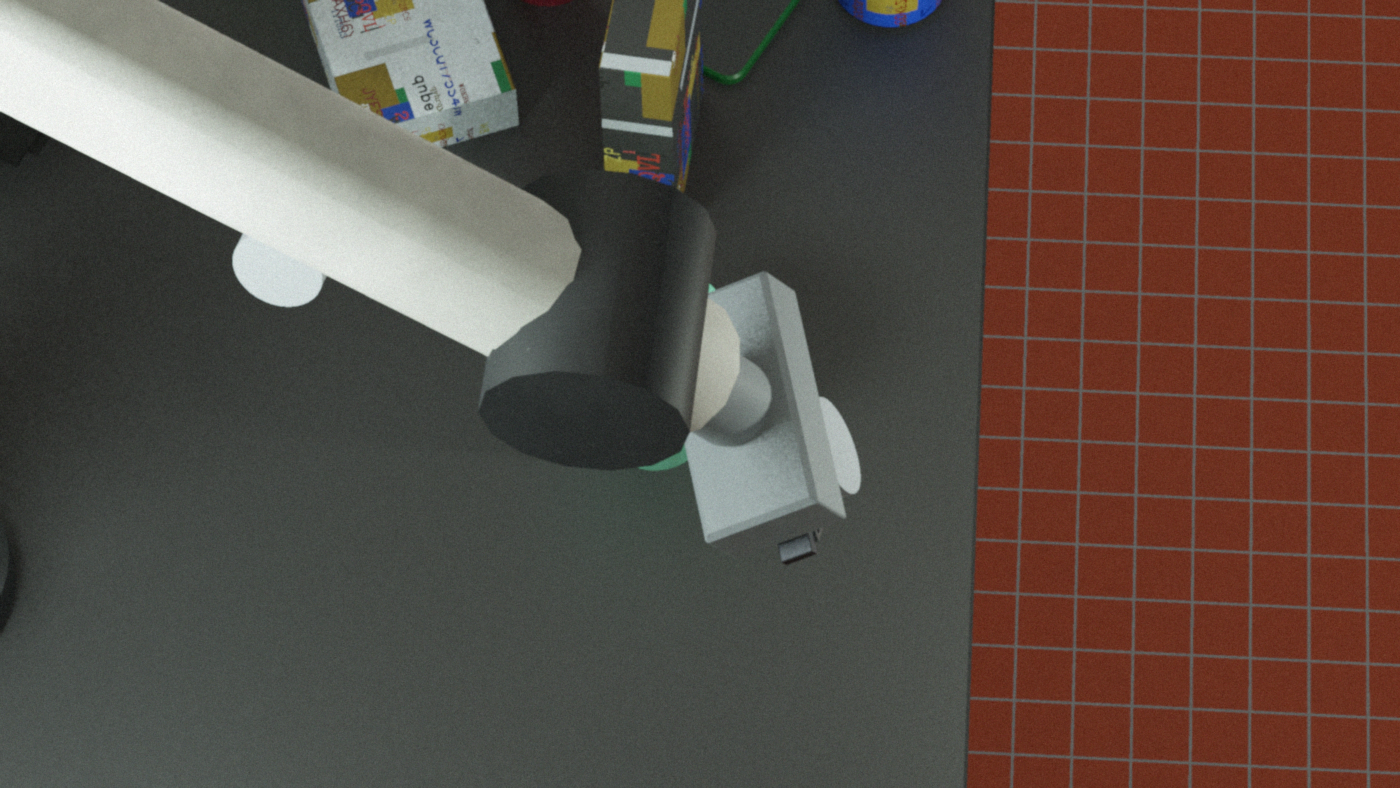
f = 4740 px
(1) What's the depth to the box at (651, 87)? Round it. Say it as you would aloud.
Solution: two hundred forty-eight centimetres
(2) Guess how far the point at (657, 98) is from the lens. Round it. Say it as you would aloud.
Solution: two hundred forty-nine centimetres
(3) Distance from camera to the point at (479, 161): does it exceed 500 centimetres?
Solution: no
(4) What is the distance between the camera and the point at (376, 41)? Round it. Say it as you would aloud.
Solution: two hundred sixty-three centimetres
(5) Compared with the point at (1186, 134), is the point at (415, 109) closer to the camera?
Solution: yes
